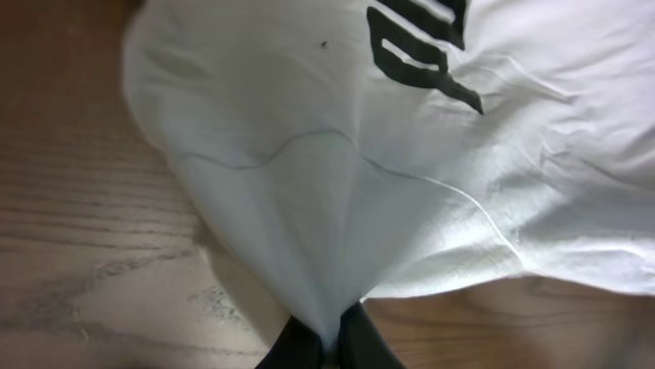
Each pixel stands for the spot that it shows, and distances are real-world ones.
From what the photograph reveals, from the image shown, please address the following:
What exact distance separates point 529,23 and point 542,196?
152 millimetres

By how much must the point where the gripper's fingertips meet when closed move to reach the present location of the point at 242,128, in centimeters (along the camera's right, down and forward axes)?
(-5.5, -6.9, 11.4)

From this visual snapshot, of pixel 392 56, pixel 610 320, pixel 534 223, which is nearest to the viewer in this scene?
pixel 392 56

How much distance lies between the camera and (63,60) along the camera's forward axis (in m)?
0.167

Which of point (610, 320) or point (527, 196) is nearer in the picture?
point (527, 196)

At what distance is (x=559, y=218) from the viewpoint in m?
0.320

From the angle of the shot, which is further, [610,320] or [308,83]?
[610,320]

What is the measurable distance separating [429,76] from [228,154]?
153 mm

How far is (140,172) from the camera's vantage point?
190 millimetres

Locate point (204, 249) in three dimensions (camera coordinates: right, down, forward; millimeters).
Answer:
(-81, 41, 212)

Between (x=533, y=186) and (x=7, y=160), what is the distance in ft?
1.226

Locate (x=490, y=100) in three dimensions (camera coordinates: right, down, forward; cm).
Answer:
(12.9, -6.7, 26.6)

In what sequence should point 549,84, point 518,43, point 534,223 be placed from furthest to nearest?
point 534,223
point 549,84
point 518,43

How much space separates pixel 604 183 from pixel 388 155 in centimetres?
25.1

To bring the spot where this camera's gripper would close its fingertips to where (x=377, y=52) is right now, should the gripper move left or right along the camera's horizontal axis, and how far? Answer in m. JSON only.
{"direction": "right", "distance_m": 0.033}

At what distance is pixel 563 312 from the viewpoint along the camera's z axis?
0.363 m

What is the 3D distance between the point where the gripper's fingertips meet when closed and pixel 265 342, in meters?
0.173

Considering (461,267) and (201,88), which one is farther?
(461,267)

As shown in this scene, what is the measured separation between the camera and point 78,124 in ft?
0.574

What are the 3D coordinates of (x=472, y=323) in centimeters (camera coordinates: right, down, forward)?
(13.5, 13.1, 31.4)

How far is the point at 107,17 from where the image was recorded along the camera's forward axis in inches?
6.71

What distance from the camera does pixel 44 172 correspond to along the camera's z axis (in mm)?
174

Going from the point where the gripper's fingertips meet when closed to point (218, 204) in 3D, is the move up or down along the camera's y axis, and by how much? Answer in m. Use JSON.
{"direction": "up", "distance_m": 0.022}

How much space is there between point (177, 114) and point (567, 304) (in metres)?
0.427

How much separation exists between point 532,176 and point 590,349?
0.263 m

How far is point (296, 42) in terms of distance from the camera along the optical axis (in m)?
0.206

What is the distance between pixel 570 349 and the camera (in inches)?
15.04
